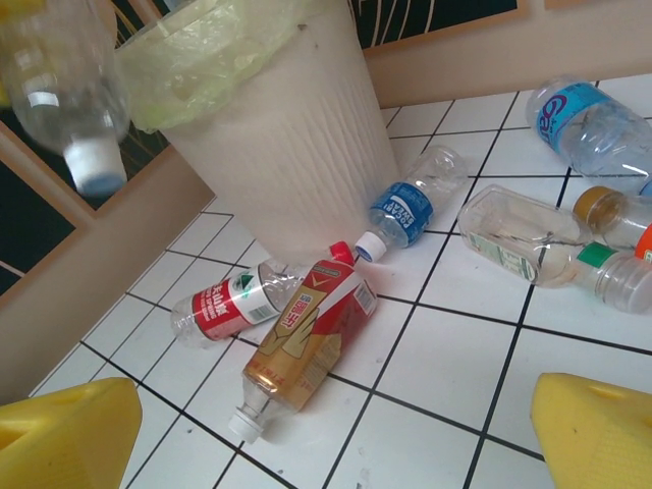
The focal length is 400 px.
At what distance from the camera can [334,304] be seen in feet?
1.233

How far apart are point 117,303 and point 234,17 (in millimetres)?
532

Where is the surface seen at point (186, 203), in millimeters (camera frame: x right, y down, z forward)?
(-287, -94, 831)

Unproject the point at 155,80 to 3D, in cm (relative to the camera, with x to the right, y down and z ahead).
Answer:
(-14.5, -14.3, 34.1)

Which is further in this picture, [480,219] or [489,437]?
[480,219]

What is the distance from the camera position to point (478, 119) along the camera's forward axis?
59.0 cm

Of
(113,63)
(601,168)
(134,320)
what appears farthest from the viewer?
(134,320)

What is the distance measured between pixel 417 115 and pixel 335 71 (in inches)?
13.03

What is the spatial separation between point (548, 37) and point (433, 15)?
162mm

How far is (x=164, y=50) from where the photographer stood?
0.321m

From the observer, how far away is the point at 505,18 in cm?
54.3

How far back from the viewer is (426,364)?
1.175 ft

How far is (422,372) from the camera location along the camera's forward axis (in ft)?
1.162

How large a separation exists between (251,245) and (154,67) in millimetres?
323

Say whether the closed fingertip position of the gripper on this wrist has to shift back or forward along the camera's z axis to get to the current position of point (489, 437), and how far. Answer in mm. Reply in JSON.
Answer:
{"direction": "forward", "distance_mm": 203}

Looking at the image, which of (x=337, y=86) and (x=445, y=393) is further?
(x=337, y=86)

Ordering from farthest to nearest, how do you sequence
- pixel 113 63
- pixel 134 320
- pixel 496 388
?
pixel 134 320 > pixel 496 388 > pixel 113 63

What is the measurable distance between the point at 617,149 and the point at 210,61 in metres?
0.380

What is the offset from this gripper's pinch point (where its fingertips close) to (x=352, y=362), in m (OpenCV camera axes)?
(0.025, 0.076, 0.300)

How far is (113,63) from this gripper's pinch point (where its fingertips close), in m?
0.268

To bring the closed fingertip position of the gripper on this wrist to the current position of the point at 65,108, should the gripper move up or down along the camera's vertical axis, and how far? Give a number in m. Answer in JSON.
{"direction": "up", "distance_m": 0.118}

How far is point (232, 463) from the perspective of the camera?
37.2 centimetres

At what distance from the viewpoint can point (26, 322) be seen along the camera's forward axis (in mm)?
642

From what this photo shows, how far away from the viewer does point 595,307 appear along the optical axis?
328 millimetres

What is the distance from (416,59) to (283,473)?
614mm

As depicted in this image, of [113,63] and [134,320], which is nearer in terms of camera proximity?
[113,63]

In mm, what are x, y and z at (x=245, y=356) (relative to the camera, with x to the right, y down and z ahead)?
(-93, 123, 461)
